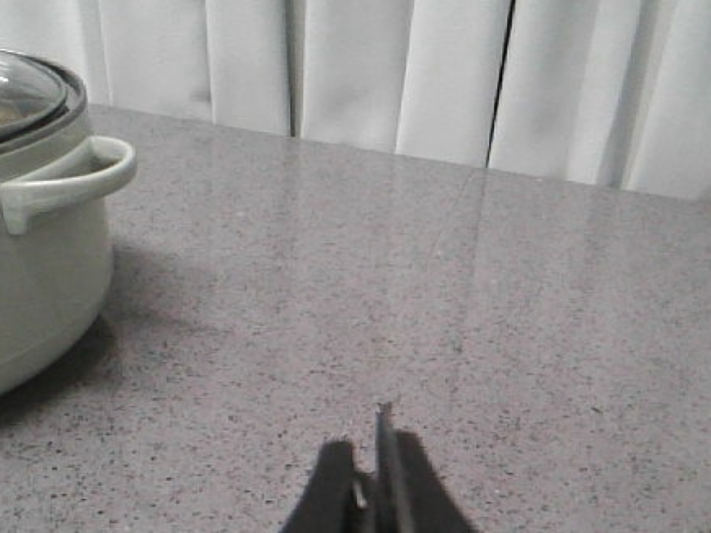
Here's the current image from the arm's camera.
the spot at pixel (600, 488) depth estimate:
0.377 metres.
distance from camera to the spot at pixel (587, 2):
0.683 metres.
depth of the spot at pixel (167, 468):
0.370 metres.
further back: the spot at pixel (436, 496) or the spot at pixel (144, 256):
The spot at pixel (144, 256).
depth reading for the spot at pixel (535, 116):
0.730 metres.
camera-to-spot at pixel (693, 302) distance:
0.548 metres.
